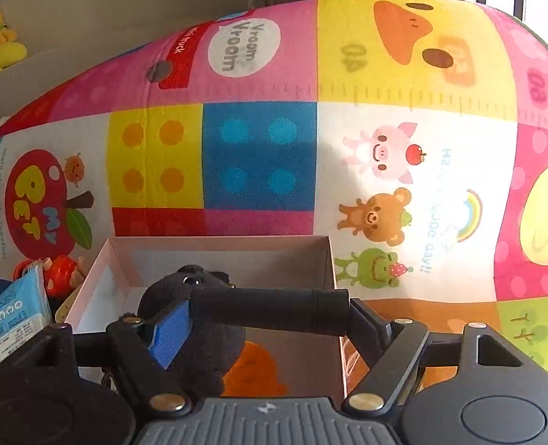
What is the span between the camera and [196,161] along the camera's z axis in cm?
29.3

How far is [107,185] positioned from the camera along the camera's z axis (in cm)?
30.4

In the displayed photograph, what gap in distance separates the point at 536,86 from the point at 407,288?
255mm

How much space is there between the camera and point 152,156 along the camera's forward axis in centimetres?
29.4

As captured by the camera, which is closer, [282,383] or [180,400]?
[180,400]

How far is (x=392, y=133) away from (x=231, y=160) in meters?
0.14

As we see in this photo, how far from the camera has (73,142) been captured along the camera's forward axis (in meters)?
0.30

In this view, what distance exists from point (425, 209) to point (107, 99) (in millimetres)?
333

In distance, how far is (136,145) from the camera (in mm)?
294

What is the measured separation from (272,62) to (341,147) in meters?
0.10

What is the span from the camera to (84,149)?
0.30m

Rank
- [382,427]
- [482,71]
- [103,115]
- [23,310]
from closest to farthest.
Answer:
[382,427] → [23,310] → [482,71] → [103,115]

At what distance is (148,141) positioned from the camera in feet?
0.96

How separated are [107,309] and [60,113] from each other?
0.23 m

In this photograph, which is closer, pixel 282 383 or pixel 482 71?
pixel 282 383

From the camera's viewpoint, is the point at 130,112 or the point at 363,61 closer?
the point at 363,61

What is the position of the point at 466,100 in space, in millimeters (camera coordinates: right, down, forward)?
(177, -112, 260)

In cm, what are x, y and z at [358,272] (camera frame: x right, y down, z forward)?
(8.1, 4.8, 31.6)

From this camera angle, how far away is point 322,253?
0.27m

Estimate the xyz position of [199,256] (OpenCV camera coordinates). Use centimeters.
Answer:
(-6.3, 2.9, 28.2)

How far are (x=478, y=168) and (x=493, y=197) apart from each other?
0.120 feet

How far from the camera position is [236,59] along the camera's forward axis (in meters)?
0.29

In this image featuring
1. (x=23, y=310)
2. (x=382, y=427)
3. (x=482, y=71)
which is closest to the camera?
(x=382, y=427)
